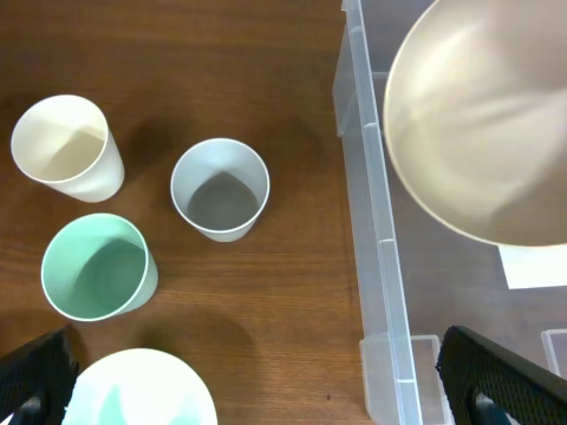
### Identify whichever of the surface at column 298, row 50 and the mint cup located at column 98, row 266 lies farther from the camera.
That would be the surface at column 298, row 50.

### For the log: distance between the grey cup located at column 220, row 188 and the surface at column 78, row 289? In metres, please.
Close to 0.154 metres.

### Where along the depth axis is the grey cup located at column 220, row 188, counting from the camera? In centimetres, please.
37.3 centimetres.

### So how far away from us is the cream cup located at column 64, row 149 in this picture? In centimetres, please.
The camera is 34.3 centimetres from the cream cup located at column 64, row 149.

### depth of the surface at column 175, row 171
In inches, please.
The surface at column 175, row 171 sits about 11.6 inches away.

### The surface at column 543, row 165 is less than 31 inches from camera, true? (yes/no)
yes

